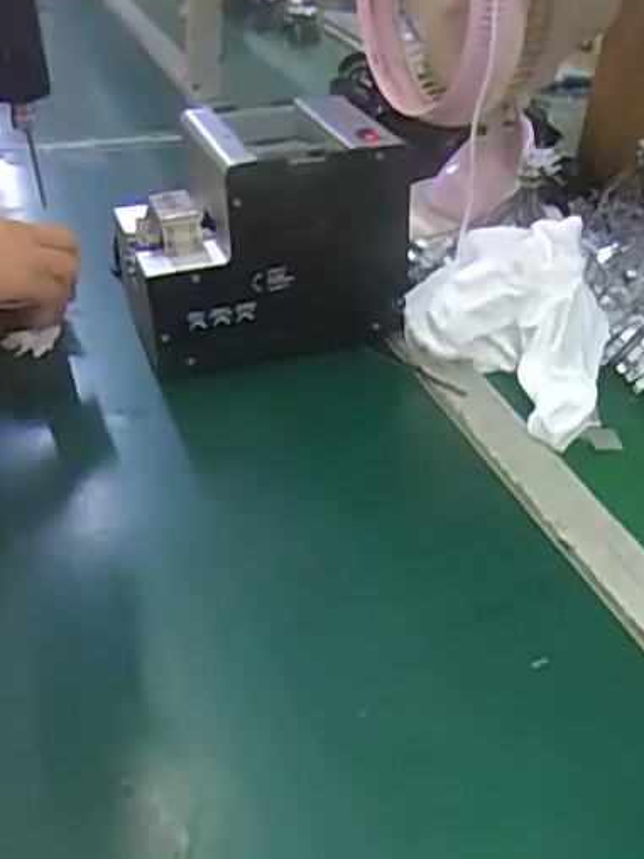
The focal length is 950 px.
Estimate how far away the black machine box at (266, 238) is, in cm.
66.9
